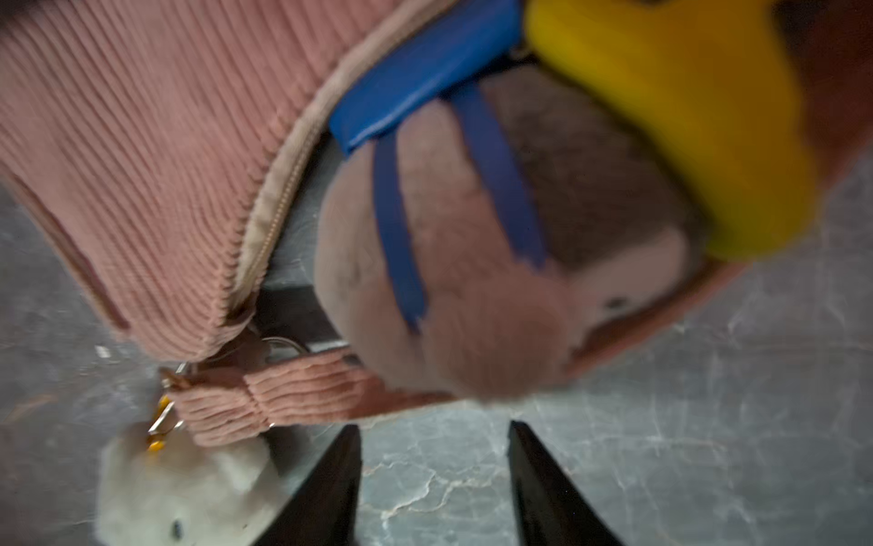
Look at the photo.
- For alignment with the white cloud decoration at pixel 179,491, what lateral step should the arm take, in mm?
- Left 99mm
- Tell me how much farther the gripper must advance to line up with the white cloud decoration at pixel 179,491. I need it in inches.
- About 0.3in
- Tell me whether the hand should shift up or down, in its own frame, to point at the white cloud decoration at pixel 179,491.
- Down
